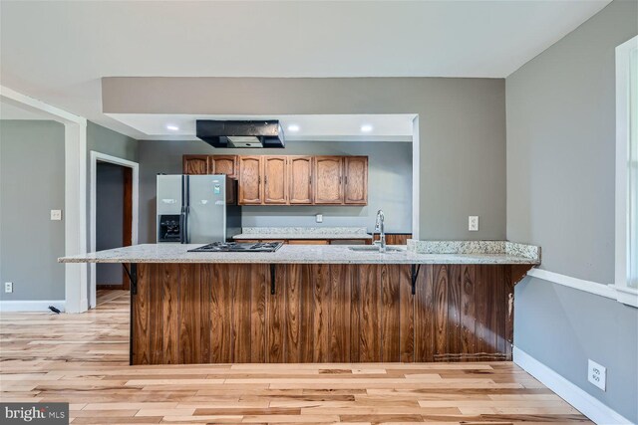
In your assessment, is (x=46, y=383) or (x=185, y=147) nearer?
(x=46, y=383)

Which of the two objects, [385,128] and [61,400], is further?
[385,128]

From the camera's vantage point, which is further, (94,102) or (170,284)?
(94,102)

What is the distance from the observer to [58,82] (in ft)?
8.85

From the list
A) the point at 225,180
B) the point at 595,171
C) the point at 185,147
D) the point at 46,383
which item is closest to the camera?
the point at 595,171

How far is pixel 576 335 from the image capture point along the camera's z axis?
6.30ft

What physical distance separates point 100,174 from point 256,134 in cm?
341

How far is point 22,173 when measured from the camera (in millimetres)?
3809

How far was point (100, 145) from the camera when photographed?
4.03 metres

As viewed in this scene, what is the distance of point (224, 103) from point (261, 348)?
6.45ft

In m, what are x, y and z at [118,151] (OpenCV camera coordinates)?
(-2.70, -0.82, 4.38)

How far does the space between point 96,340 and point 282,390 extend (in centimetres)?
195

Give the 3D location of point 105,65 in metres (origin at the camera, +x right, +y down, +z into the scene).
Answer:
(-1.56, -1.08, 2.39)

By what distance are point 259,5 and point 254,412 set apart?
2.25m

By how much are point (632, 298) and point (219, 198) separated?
3655mm

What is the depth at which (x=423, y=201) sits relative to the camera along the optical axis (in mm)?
2627

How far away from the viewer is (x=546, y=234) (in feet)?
7.12

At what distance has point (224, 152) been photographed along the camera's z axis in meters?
4.68

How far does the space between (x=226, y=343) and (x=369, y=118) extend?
2.15 meters

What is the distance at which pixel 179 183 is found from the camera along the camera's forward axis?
13.0 feet

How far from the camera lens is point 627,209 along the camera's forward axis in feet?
5.20

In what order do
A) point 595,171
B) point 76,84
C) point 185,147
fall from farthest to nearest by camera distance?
1. point 185,147
2. point 76,84
3. point 595,171

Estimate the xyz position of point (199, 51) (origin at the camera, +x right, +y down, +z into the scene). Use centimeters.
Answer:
(-80, -109, 220)
